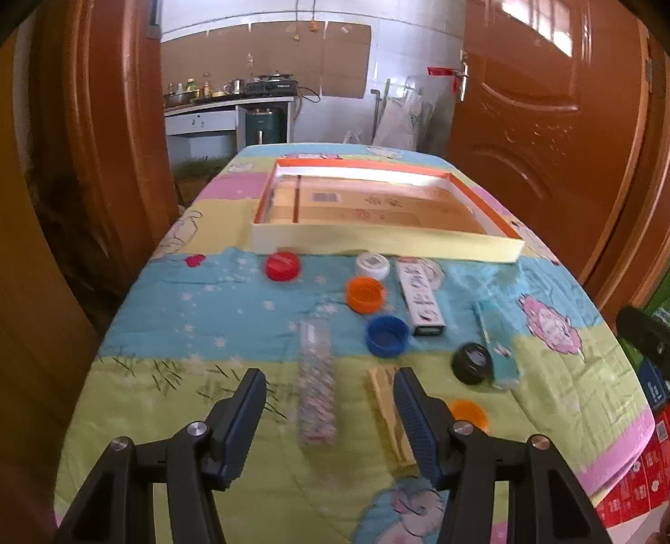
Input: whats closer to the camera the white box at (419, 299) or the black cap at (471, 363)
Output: The black cap.
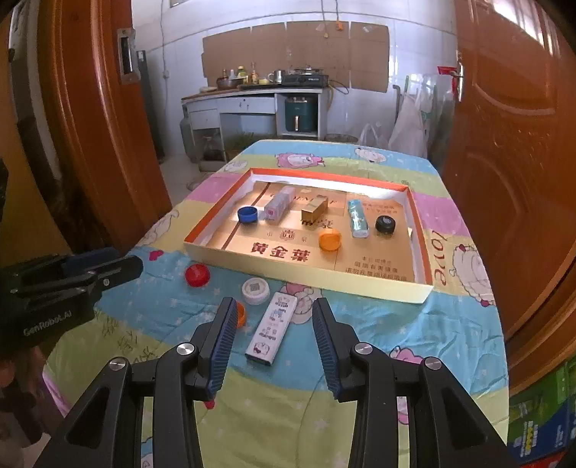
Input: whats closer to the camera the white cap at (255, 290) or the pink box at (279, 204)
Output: The white cap.
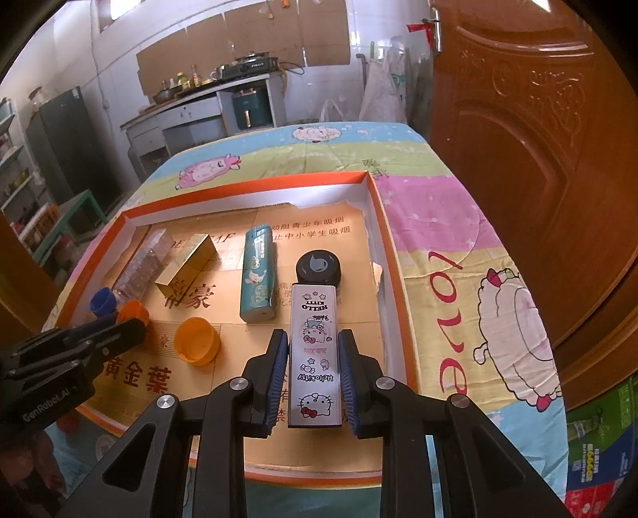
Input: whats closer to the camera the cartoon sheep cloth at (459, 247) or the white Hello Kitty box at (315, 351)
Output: The white Hello Kitty box.
